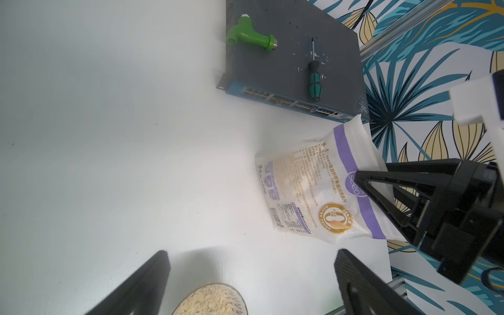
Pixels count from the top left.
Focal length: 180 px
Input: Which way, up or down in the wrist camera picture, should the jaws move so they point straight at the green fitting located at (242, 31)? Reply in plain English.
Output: Direction: up.
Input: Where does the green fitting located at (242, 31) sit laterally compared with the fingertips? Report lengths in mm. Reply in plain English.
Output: It's 17 mm to the left.
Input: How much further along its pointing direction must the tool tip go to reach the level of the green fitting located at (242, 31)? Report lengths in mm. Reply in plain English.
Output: About 329 mm, forward only.
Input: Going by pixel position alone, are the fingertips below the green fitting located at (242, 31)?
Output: Yes.
